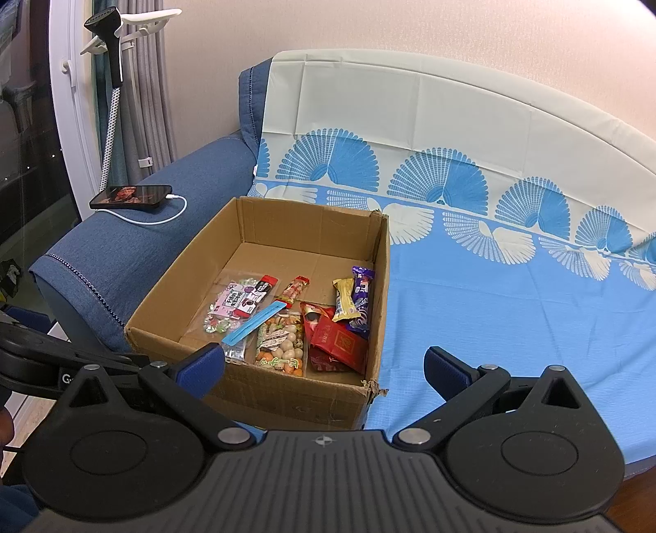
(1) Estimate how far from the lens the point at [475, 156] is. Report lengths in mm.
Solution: Around 679 mm
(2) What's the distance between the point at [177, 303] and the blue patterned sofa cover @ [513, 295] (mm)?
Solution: Around 599 mm
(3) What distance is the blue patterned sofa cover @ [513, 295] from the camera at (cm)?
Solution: Around 53.3 cm
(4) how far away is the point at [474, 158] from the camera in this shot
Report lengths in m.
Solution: Around 0.681 m
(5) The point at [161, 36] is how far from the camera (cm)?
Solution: Around 74.6 cm
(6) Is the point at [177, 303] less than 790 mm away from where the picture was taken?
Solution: Yes
